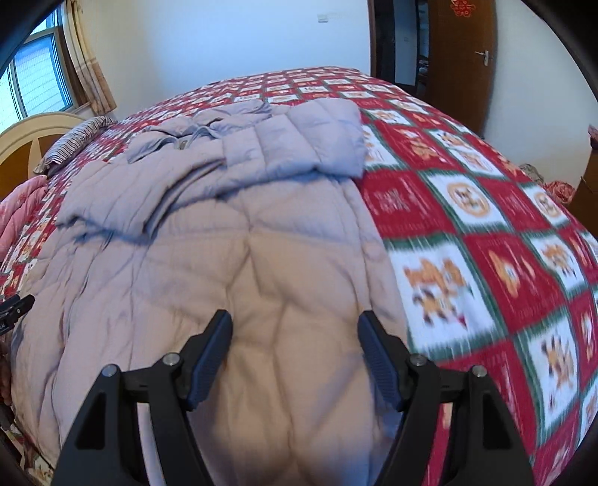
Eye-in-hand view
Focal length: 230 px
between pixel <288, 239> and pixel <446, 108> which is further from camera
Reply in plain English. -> It would be pixel <446, 108>.
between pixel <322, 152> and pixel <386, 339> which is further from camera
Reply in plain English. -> It would be pixel <322, 152>.
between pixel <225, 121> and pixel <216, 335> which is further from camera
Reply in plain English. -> It would be pixel <225, 121>.
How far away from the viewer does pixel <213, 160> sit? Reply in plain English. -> 0.208 m, roughly.
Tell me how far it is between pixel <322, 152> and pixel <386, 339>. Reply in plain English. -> Close to 0.157 m.
